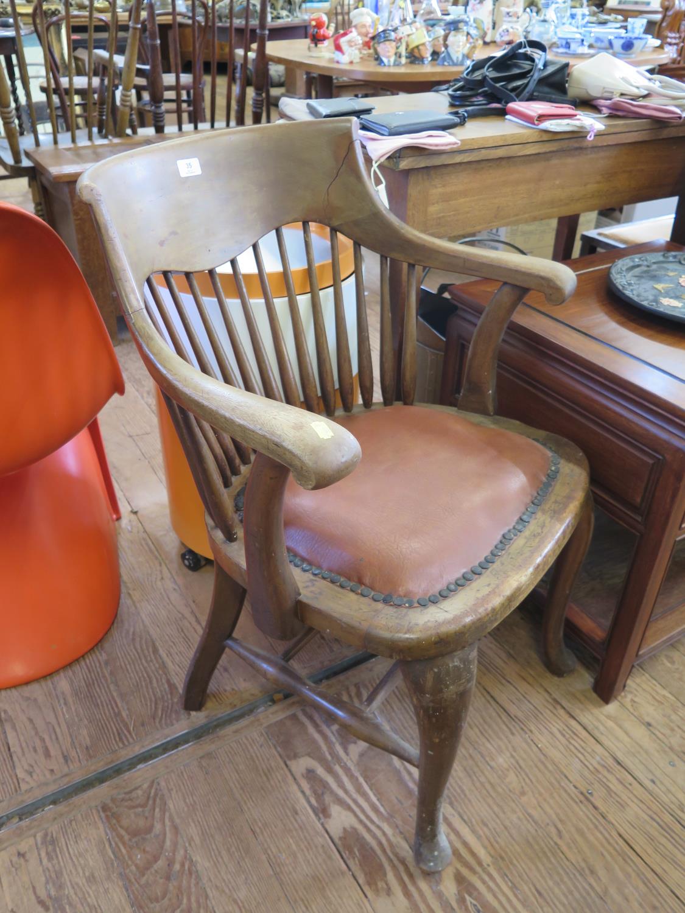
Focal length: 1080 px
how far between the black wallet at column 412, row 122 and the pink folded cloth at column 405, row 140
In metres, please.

0.07 m

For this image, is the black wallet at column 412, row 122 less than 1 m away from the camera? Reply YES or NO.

NO

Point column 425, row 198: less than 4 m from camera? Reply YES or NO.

YES

